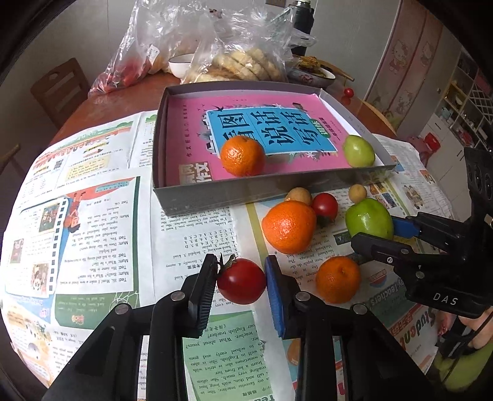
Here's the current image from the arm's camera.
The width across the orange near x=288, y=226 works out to 4 cm.
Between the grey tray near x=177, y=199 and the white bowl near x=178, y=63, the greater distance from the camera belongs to the white bowl.
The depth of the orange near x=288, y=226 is 13 cm.
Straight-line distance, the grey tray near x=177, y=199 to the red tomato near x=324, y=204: 13 cm.
